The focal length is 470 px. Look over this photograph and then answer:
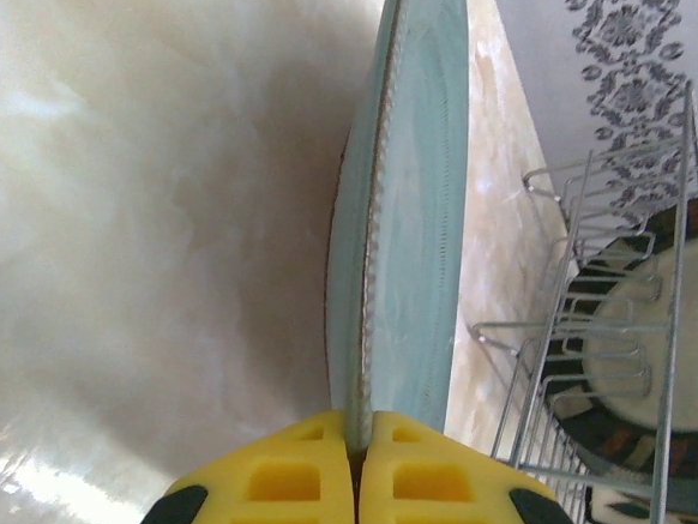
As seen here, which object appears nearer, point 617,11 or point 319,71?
point 319,71

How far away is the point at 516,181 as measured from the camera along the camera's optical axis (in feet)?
1.198

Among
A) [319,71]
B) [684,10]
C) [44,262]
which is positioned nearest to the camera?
[44,262]

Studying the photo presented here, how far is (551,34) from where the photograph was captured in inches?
14.76

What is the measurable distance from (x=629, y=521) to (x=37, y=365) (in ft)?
1.464

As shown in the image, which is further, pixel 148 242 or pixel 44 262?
pixel 148 242

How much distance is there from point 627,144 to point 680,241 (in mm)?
134

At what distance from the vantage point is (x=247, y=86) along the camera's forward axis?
16.9 centimetres

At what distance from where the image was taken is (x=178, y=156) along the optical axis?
5.80 inches

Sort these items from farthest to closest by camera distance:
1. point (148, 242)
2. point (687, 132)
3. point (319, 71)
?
1. point (687, 132)
2. point (319, 71)
3. point (148, 242)

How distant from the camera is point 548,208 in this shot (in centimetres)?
42.6

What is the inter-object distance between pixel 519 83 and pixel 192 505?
0.393 meters

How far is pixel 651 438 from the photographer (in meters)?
0.285

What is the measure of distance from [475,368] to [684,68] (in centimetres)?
28.1

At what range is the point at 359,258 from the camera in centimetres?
8.7

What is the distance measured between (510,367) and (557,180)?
8.34 inches

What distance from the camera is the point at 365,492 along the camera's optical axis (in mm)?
63

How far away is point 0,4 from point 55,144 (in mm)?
33

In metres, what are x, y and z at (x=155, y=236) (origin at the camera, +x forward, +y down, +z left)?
(0.141, -0.008, 0.058)

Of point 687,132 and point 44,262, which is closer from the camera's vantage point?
point 44,262

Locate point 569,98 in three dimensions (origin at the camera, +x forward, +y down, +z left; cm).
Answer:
(40.8, -14.2, -19.2)

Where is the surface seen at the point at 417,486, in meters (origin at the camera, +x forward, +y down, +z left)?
(0.072, 0.034, -0.011)

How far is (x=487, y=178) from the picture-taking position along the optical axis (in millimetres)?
325
